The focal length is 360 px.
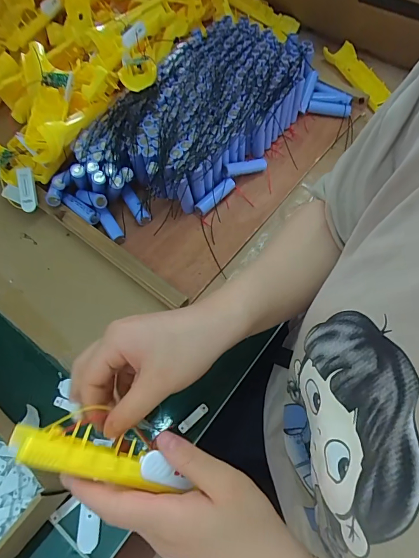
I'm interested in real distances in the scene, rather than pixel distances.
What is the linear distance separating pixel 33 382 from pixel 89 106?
0.358 metres

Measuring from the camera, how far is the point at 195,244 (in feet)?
1.596

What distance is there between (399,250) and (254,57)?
47.5 cm

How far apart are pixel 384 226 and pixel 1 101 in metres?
0.639

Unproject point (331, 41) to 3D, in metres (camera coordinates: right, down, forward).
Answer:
(0.229, -0.447, 0.686)

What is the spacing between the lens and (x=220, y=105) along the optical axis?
1.668 feet

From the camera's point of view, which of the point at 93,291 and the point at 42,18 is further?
the point at 42,18

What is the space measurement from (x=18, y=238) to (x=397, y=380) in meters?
0.475

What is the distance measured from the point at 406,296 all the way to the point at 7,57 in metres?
0.663

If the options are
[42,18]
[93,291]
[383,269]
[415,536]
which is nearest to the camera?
[415,536]

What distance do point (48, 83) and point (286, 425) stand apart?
20.14 inches

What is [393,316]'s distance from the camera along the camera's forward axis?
213 mm

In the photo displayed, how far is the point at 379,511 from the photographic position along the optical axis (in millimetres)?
199

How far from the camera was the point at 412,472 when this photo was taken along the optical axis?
0.613 feet

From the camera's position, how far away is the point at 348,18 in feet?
2.065

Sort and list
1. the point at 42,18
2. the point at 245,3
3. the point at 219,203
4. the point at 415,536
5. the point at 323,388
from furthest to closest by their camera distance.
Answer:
1. the point at 245,3
2. the point at 42,18
3. the point at 219,203
4. the point at 323,388
5. the point at 415,536

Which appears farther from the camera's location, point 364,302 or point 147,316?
point 147,316

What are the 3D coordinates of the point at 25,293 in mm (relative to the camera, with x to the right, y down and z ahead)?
(-234, 18, 462)

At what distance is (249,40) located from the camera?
0.582 m

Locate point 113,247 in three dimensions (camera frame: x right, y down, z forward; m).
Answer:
(-0.122, -0.040, 0.463)

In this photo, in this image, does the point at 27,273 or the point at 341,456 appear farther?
the point at 27,273

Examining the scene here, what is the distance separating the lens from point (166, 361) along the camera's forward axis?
259 millimetres

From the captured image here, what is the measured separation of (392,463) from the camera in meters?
0.193
